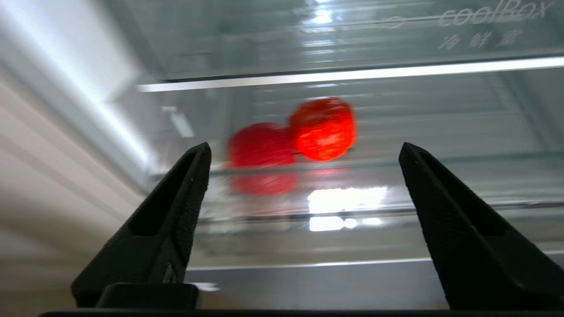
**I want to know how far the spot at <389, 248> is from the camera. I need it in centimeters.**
roughly 33.9 centimeters

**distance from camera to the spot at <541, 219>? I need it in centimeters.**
roughly 33.1 centimeters

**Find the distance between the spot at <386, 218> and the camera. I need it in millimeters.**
roughly 351 millimeters

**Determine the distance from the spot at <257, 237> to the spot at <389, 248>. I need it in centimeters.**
roughly 16.1 centimeters

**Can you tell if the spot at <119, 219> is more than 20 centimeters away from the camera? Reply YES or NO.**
YES

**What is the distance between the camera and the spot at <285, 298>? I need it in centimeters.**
roughly 52.7 centimeters

